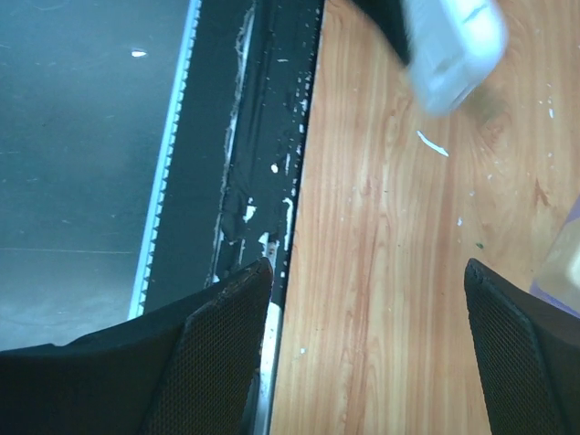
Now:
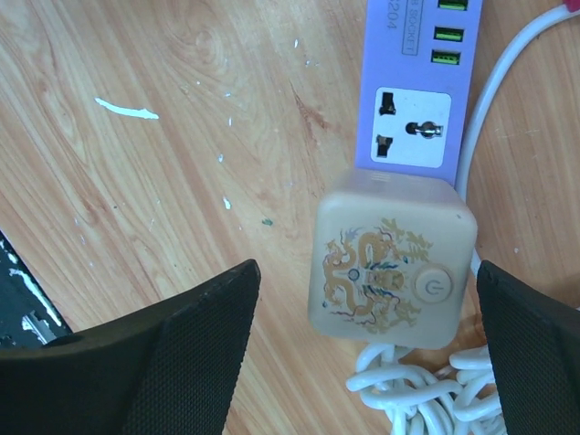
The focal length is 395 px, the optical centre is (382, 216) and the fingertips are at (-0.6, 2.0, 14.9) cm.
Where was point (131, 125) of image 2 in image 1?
[428, 152]
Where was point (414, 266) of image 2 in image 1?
out of view
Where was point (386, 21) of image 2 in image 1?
out of view
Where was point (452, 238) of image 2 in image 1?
out of view
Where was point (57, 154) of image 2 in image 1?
[372, 147]
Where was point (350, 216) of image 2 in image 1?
out of view
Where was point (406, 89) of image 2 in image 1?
out of view
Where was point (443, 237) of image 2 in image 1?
out of view
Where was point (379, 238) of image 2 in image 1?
out of view
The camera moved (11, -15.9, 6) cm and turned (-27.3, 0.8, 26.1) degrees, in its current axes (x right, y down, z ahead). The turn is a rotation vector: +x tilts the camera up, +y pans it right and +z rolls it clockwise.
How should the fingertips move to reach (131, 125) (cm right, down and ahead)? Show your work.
In image 1: (428, 152)
Lens distortion: small
Corrected for the turn = (428, 152) rotated by (27.3, -0.8, -26.1) degrees = (342, -86)
Shift in x = 342 - 131 = 211 px
Pixels from centre = 342 - 382 = -40 px
Depth = (focal length * move right - pixels from centre * move ahead) / shift = (395 * 11 - (-40) * 6) / 211 = (4345 - (-240)) / 211 = 4585 / 211 = 21.7 cm
Right of the camera ~ -14.0 cm
Down from the camera ~ -5.0 cm
From the fingertips = (right, down, depth) - fingertips = (-14.0, -5.0, 21.7) - (-0.6, 2.0, 14.9) = (-13.4, -7.0, 6.8) cm
Would closing now pinch that exact spot? no
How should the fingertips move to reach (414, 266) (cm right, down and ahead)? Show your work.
In image 1: out of view, so can't triangulate
Depth ~ 13.7 cm
Right of the camera = (x - centre x) * depth / focal length = (414 - 382) * 13.7 / 395 = 1.1 cm
Down from the camera = (y - centre y) * depth / focal length = (266 - 216) * 13.7 / 395 = 1.7 cm
From the fingertips = (right, down, depth) - fingertips = (1.1, 1.7, 13.7) - (-0.6, 2.0, 14.9) = (1.7, -0.3, -1.2) cm
Would closing now pinch that exact spot? maybe
